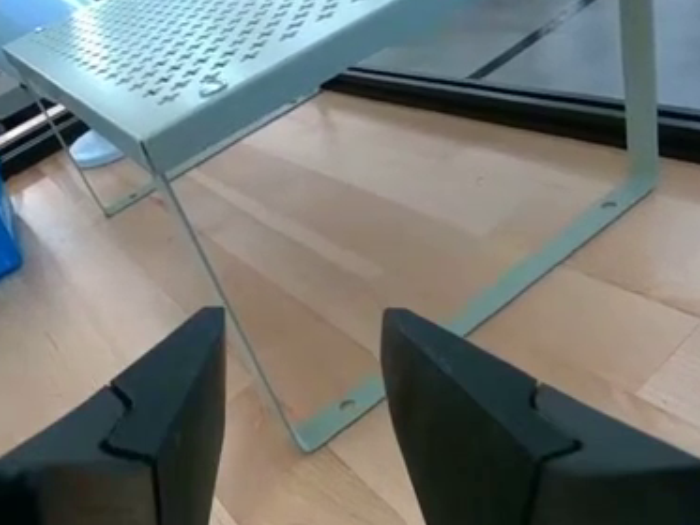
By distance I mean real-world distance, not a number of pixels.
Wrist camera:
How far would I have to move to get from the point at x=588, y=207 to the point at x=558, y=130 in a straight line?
8.3 centimetres

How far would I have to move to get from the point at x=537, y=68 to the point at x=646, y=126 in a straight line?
207.9 centimetres

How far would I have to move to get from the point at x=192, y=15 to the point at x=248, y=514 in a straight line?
22.5 centimetres

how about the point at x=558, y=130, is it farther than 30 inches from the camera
No

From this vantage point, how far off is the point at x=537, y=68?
223.4 centimetres

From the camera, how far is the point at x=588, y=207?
33.8 centimetres

